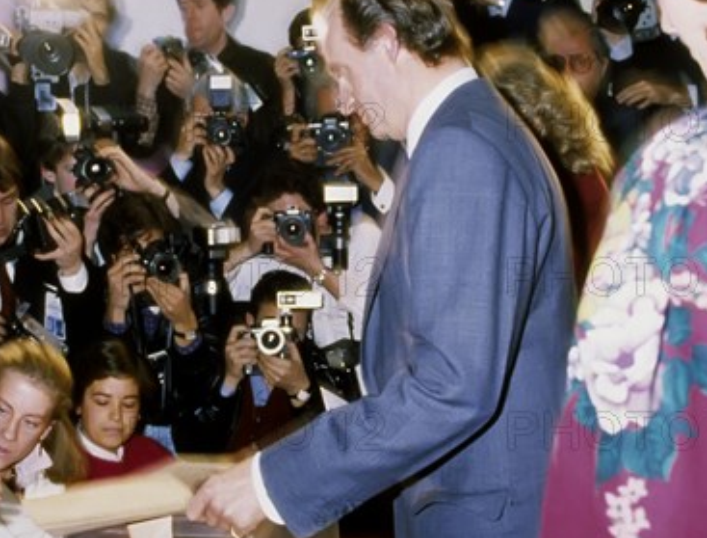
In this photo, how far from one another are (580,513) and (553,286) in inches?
21.9

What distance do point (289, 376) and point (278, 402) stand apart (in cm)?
11

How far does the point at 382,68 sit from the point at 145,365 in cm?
220

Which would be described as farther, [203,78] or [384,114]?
[203,78]

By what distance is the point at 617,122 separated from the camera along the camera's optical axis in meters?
3.38

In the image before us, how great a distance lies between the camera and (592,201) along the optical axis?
2.16 m

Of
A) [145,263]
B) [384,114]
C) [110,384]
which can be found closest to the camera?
[384,114]

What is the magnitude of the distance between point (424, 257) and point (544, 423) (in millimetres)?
252

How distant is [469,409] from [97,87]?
9.42 feet

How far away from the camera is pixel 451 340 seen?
3.63 ft

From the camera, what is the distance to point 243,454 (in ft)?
6.58

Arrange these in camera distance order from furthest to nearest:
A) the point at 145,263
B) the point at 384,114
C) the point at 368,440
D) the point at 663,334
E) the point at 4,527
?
the point at 145,263 → the point at 4,527 → the point at 384,114 → the point at 368,440 → the point at 663,334

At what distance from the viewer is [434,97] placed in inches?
51.3

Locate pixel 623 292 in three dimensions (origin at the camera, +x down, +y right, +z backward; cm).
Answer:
(1, 18, -68)

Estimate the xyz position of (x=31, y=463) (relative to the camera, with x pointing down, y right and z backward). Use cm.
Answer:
(47, -78, -247)

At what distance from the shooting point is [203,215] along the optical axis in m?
3.65

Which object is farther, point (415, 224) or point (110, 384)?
point (110, 384)

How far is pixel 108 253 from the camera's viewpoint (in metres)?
3.46

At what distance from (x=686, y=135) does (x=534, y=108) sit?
148 cm

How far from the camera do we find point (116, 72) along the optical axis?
3789 mm

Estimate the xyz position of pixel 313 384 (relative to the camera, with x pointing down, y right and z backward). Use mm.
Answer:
(370, -131, -3272)

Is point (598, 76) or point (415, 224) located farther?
point (598, 76)

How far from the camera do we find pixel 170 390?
3.31m
